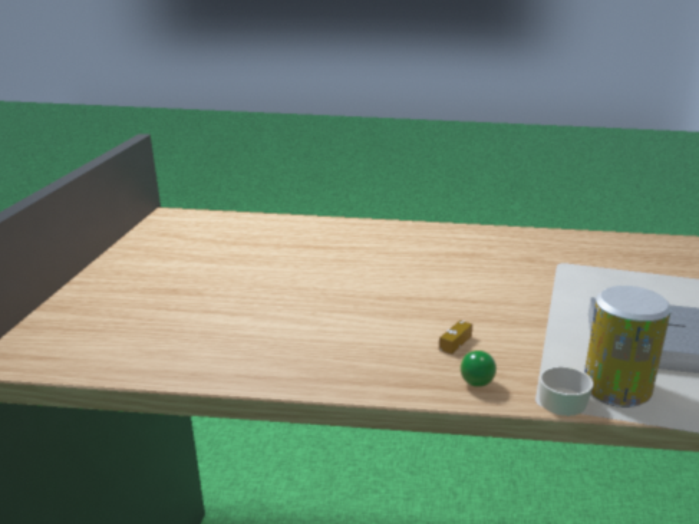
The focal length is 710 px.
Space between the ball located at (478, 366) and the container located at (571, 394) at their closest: 4.7 centimeters
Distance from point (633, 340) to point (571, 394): 8.0 centimeters
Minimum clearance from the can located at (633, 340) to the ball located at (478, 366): 9.5 centimeters
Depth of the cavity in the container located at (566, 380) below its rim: 2.5 centimeters
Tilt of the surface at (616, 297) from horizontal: 0 deg
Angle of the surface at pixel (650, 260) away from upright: 90 deg
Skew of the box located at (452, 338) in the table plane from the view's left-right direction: 54 deg
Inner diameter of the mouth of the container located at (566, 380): 5.1 centimeters
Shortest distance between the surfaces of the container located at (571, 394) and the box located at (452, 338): 11.8 centimeters
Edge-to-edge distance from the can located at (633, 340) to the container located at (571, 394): 0.5 centimeters
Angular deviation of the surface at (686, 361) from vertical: 1 deg
